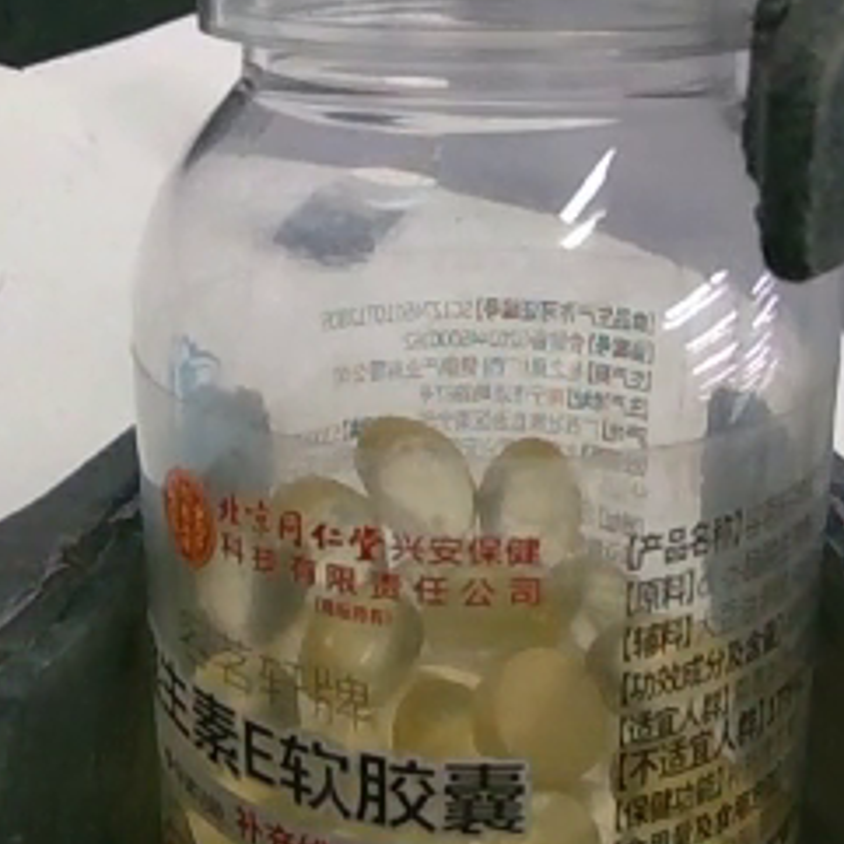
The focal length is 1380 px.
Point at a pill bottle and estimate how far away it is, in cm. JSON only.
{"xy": [488, 386], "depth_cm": 8.1}
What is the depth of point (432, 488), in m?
0.080
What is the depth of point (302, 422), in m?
0.083
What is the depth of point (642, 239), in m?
0.083
